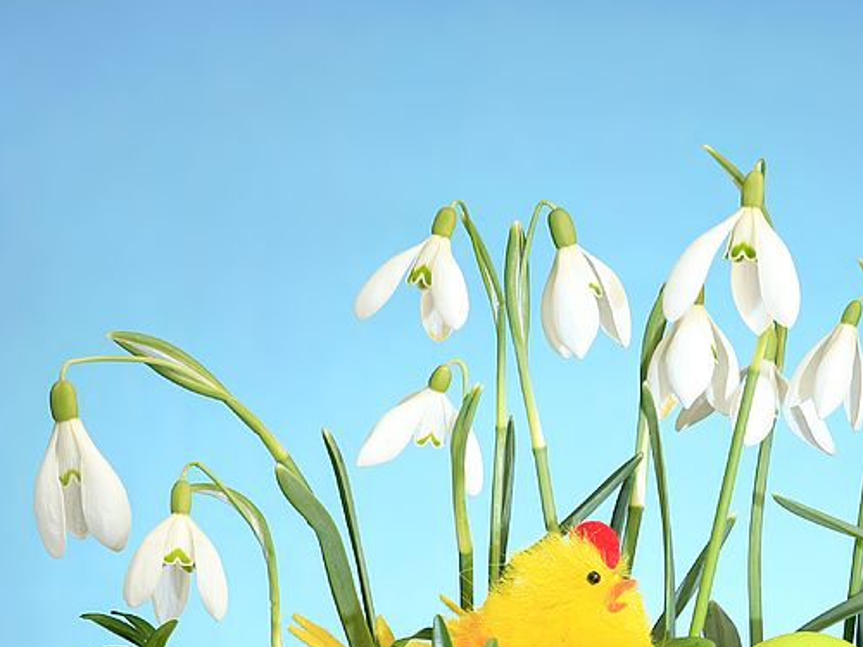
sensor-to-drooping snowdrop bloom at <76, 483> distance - 473 millimeters
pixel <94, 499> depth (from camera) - 468 millimeters
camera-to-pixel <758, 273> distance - 458 millimeters
